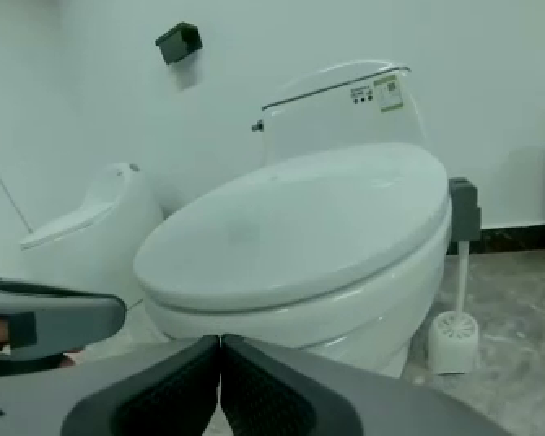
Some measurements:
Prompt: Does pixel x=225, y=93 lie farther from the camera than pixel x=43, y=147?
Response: no

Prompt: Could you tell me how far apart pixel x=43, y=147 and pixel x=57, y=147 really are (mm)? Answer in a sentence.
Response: My estimate is 103 millimeters.

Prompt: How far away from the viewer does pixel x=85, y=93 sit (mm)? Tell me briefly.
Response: Close to 1277 millimeters.

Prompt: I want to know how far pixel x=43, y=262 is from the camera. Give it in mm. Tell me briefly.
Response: Depth: 648 millimeters.

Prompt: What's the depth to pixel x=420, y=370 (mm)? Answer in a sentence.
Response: The depth is 475 millimeters.

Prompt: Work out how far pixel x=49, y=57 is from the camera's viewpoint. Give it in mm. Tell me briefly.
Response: 1108 millimeters, roughly.

